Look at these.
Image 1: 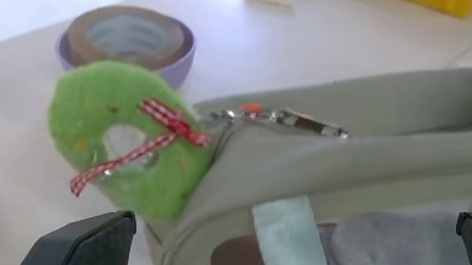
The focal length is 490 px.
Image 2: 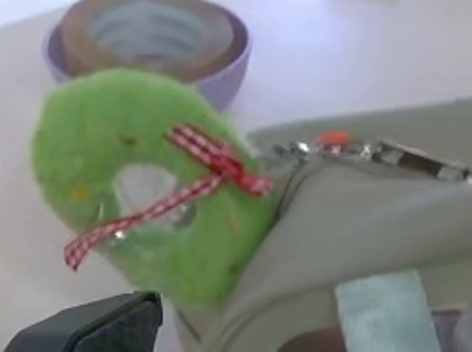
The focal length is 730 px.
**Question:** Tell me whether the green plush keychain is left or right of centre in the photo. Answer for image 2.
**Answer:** left

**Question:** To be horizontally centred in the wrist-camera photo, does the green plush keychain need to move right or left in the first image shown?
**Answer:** right

